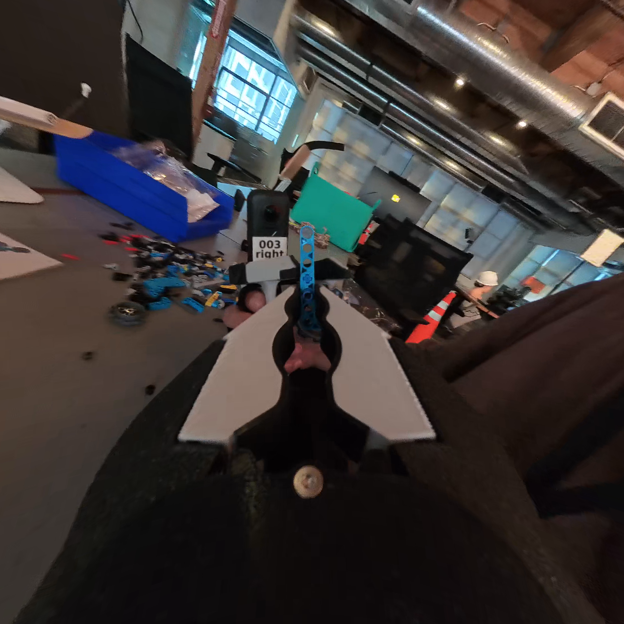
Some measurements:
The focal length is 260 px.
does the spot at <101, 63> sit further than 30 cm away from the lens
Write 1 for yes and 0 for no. 1
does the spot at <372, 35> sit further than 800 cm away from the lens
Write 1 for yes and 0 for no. 0
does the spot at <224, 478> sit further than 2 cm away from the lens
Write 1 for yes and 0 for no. 1
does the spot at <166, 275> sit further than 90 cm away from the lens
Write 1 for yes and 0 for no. 0
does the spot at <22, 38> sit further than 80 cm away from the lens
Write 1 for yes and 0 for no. 0
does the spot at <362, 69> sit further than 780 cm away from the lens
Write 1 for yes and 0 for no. 0
